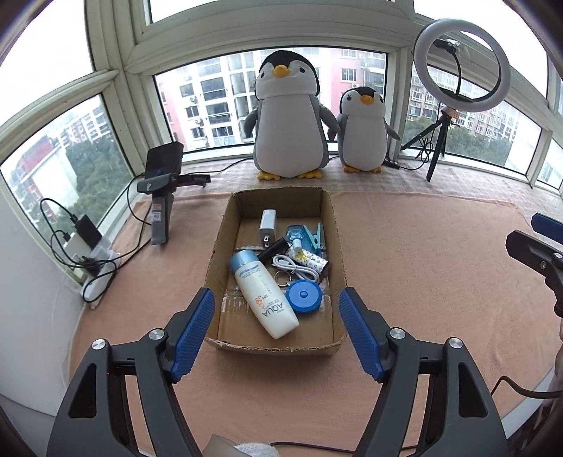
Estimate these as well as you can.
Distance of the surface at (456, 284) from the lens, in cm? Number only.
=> 27.5
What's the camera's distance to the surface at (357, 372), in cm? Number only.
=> 21.5
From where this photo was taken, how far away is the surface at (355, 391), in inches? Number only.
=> 7.8
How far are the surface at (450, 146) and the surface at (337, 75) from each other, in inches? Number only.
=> 22.2
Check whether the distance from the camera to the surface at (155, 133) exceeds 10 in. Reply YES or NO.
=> YES
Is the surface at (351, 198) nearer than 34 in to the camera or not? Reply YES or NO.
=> YES
